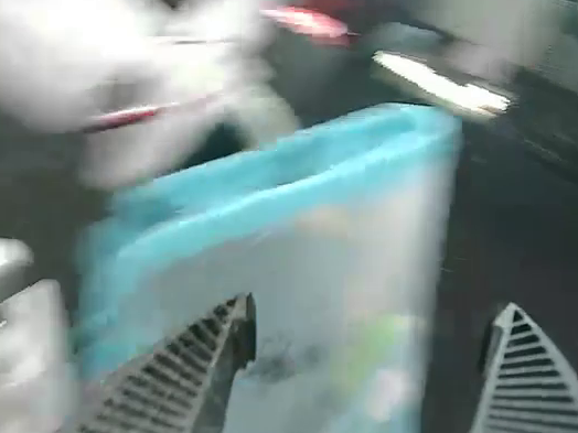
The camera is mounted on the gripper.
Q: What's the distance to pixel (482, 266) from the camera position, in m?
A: 0.389
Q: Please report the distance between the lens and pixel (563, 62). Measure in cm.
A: 52.8
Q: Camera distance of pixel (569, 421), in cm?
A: 9.0
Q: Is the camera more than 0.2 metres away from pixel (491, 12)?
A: Yes
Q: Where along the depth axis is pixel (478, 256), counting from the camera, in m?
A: 0.396
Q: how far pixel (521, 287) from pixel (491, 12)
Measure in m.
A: 0.329
